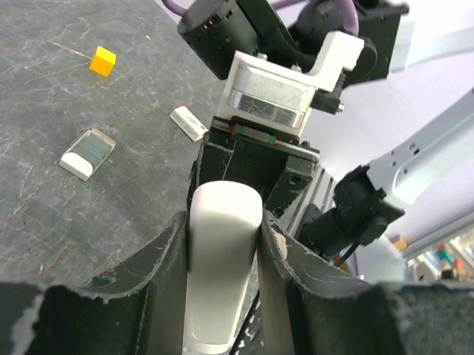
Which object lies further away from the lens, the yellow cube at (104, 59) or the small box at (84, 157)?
The yellow cube
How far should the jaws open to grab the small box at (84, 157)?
32 mm
